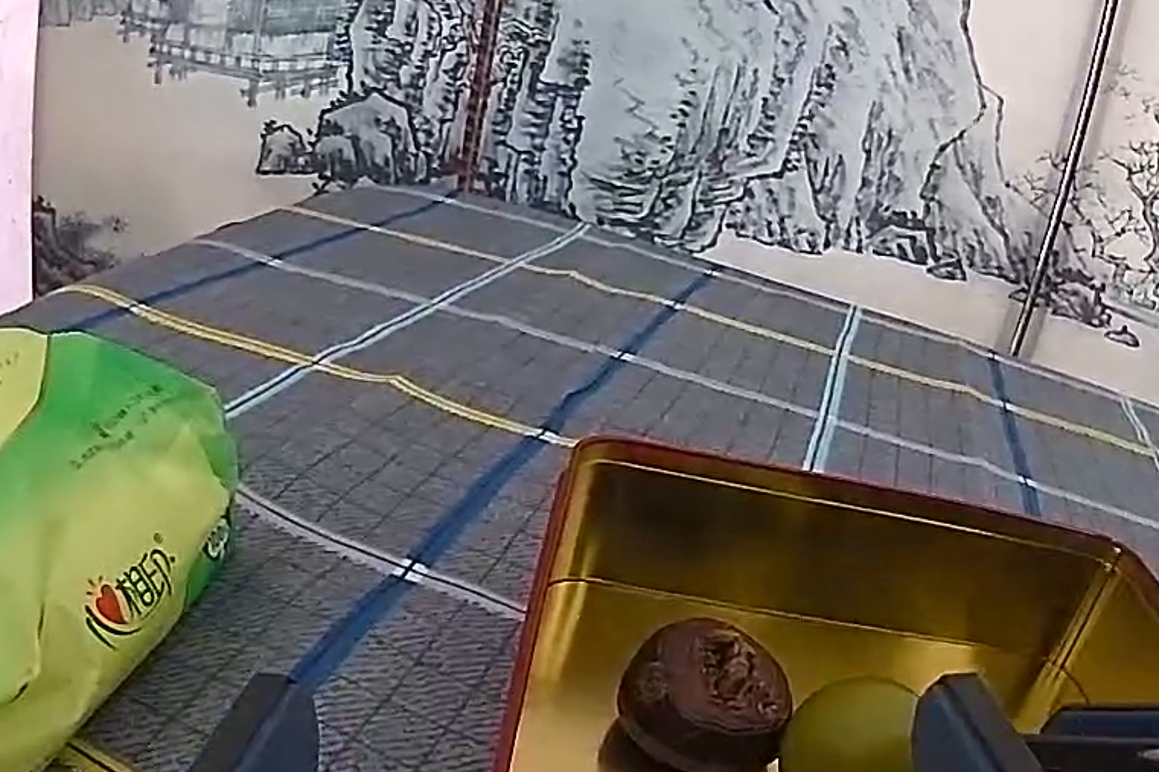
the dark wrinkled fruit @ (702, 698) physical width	3.9 cm
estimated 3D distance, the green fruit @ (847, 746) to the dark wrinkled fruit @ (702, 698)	3.5 cm
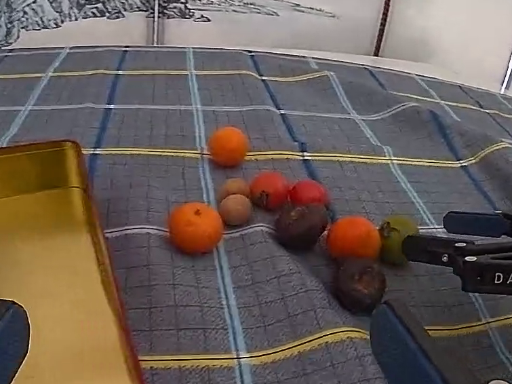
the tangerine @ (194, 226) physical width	3.8 cm
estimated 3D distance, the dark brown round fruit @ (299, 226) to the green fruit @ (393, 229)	7.3 cm
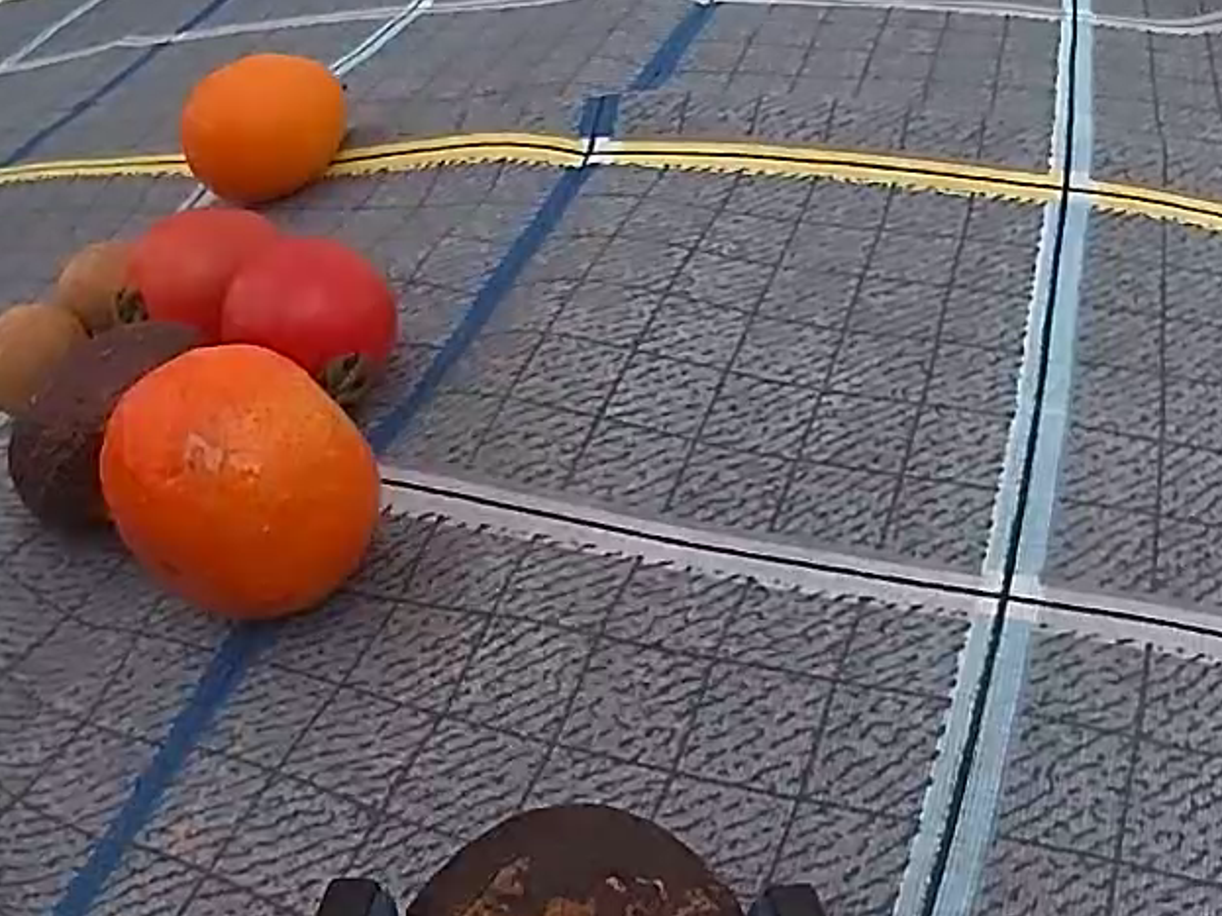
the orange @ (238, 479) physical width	3.5 cm
